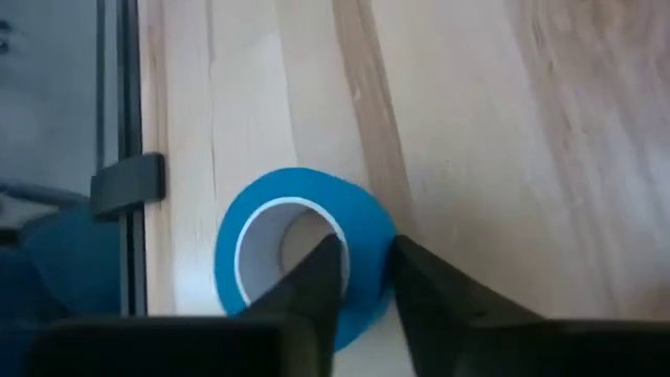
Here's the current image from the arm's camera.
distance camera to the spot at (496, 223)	8.9 cm
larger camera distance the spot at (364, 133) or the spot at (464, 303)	the spot at (364, 133)
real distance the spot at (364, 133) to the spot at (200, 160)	7.3 cm
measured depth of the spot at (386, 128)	10.9 cm
